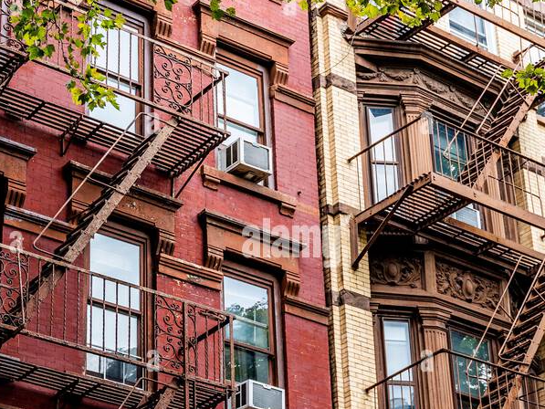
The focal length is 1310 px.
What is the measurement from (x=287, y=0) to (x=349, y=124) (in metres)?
2.27

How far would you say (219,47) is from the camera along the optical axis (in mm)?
20942

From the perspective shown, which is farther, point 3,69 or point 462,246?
point 462,246

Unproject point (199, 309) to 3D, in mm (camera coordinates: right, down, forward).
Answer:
(-971, 1390, 17385)

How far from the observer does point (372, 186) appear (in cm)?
2146

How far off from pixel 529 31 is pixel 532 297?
5343mm

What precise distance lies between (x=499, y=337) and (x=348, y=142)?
13.3 feet

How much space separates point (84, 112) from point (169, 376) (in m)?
3.89

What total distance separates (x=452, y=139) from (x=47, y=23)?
341 inches

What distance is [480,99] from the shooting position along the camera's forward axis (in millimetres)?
22936

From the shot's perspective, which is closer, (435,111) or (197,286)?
(197,286)

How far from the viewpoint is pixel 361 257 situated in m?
20.3

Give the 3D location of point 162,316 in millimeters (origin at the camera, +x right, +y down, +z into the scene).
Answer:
(-1488, 1519, 17760)

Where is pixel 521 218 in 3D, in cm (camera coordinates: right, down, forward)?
(397, 23, 2085)

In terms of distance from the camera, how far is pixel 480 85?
23548mm

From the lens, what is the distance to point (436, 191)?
65.2 ft

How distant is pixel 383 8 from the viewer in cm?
1701

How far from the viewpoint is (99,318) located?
1740 centimetres

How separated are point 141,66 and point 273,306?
4107 mm

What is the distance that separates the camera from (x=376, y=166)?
21.8m

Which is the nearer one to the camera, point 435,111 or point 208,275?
point 208,275
